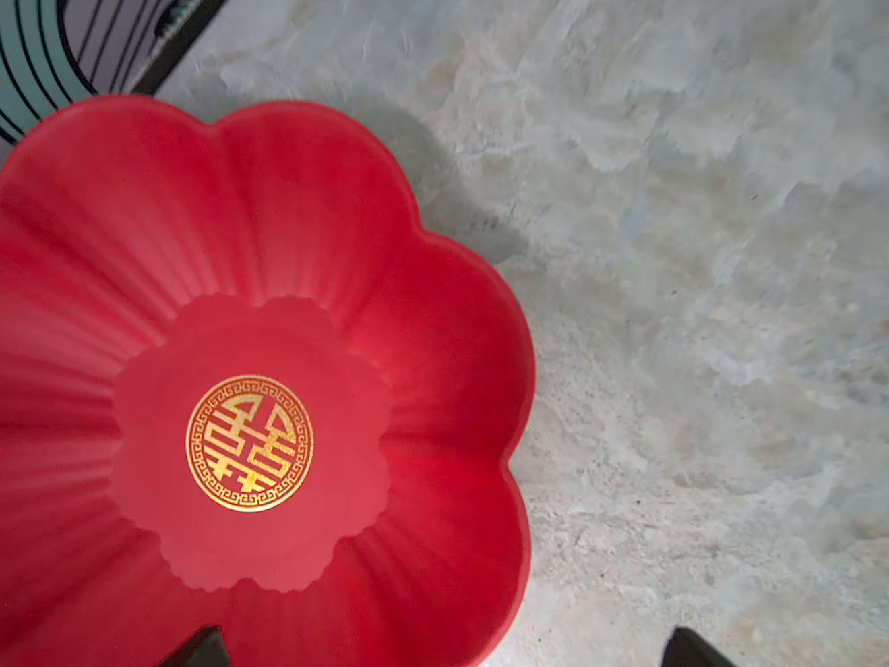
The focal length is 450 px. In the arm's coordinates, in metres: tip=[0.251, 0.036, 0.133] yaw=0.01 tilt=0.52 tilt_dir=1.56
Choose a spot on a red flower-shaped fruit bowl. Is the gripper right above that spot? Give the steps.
Red flower-shaped fruit bowl: pixel (15, 286)
Going straight down, the gripper lands at: (436, 526)
Gap right in the picture ≈ -0.171 m
Gap up in the picture ≈ 0.096 m
Picture right, in the arm's axes = (cos(yaw), sin(yaw)) = (cos(0.01), sin(0.01)) = (1.000, 0.010)
Picture up, in the arm's axes = (-sin(yaw), cos(yaw)) = (-0.010, 1.000)
Move = gap right × picture right + gap up × picture up = -0.171 × (1.000, 0.010) + 0.096 × (-0.010, 1.000) = (-0.172, 0.094) m
Target = tip + move = (0.251, 0.036) + (-0.172, 0.094) = (0.079, 0.130) m
Length of the move = √((-0.172)² + 0.094²) = 0.196 m
Lined up (within 0.02 m)? 0.196 ≥ 0.02, so no
